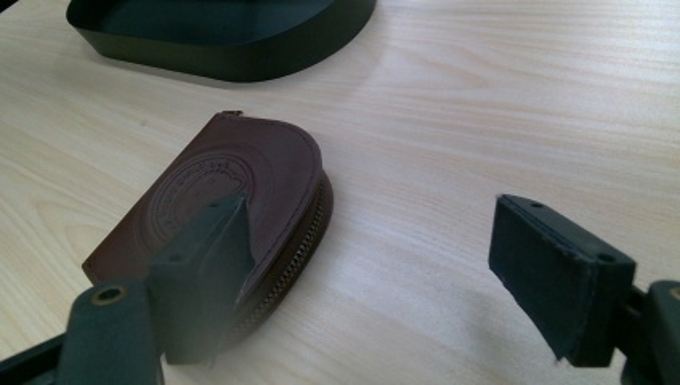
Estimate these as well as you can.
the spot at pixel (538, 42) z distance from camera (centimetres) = 19.4
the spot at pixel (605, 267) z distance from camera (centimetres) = 6.4
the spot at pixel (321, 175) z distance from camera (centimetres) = 15.2
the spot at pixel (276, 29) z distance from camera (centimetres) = 26.1
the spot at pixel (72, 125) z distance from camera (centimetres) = 26.2
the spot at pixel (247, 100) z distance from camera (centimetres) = 22.8
